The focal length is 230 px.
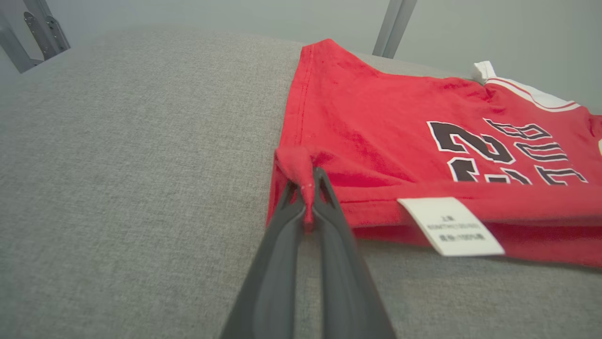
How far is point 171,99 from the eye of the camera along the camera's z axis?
209mm

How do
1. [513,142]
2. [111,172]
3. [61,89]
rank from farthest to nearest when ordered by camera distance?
[513,142] → [61,89] → [111,172]

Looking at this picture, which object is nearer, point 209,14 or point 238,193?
point 238,193

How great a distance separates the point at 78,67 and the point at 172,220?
240 mm

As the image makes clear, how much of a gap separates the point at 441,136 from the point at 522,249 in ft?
0.361

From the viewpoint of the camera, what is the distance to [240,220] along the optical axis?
141mm

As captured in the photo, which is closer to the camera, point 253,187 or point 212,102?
point 253,187

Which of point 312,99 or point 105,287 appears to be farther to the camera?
point 312,99

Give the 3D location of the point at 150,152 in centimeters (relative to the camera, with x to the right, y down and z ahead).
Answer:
(-11.1, -0.5, 16.4)

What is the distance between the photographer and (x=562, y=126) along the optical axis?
264mm

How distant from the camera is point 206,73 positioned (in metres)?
0.247

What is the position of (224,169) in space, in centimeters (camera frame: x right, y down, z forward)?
(-5.6, 0.7, 16.3)

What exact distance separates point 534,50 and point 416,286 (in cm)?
89.1

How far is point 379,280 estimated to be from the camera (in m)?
0.129

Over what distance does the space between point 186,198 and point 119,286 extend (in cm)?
5.6

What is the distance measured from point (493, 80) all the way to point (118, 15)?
36.29 inches

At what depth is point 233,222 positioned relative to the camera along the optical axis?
13.9cm

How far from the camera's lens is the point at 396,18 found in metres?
0.623

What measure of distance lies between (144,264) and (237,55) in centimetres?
25.6

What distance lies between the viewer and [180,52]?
280mm

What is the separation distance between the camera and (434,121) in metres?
0.236

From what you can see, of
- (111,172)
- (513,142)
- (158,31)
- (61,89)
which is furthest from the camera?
(158,31)

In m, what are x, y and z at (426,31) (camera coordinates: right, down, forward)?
(0.349, -0.360, 0.641)
